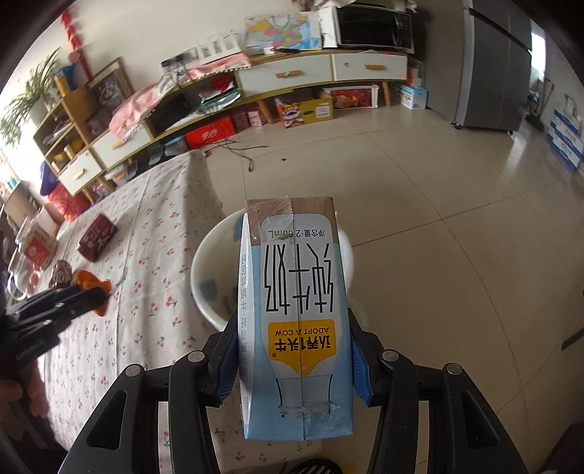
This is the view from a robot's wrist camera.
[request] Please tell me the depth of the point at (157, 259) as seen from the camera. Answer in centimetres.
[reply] 26.9 cm
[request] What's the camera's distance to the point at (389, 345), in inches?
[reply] 17.8 in
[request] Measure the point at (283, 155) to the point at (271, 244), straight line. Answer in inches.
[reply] 35.7 in
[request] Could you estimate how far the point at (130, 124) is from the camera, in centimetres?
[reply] 78.8 cm
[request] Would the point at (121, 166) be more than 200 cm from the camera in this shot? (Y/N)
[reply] N
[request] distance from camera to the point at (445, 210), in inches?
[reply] 24.4 in
